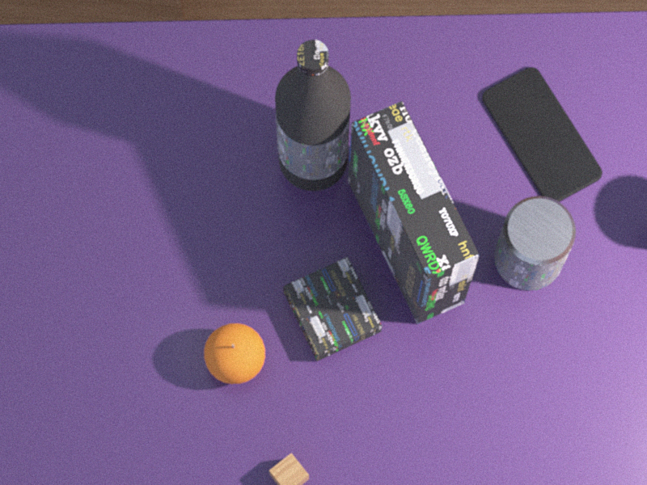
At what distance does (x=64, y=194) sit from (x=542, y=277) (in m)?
0.53

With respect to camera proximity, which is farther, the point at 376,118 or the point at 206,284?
the point at 206,284

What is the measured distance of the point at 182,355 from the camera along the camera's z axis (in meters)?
1.96

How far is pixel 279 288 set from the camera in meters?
1.98

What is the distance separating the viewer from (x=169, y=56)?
80.73 inches

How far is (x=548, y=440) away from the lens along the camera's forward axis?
1931 mm

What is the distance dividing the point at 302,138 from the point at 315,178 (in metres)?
0.12

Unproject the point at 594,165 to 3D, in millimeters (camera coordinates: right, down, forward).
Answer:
(295, -84, 2008)

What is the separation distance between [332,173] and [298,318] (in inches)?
6.32

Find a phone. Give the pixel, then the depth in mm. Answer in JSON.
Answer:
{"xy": [542, 135], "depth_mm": 2018}

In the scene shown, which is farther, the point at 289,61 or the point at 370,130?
the point at 289,61

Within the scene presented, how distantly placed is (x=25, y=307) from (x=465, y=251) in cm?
49.5

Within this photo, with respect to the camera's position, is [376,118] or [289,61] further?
[289,61]

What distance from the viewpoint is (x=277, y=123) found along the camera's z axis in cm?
187.3

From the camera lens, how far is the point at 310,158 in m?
1.90

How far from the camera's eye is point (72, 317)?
6.452ft

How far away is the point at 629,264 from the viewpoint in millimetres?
1985

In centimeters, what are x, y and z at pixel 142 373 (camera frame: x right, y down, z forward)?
(-19.2, 13.9, 195.0)
